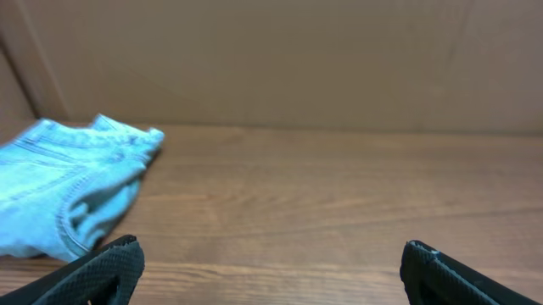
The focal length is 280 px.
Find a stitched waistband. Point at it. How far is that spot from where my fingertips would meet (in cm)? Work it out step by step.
Where the fingertips would meet: at (269, 250), depth ≈ 9.5 cm
Stitched waistband: at (49, 131), depth ≈ 45.4 cm
Forward = object depth − fingertip depth = 45.4 − 9.5 = 35.9 cm
Right of the fingertips ≈ -37.0 cm
Down from the fingertips ≈ -7.0 cm
Total distance = √(forward² + right² + down²) = √(35.9² + (-37.0)² + (-7.0)²) = 52.0 cm
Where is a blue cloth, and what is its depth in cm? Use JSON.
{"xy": [72, 169], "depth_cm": 38.6}
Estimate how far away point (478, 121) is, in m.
0.623
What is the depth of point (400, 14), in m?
0.496
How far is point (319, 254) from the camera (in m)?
0.315
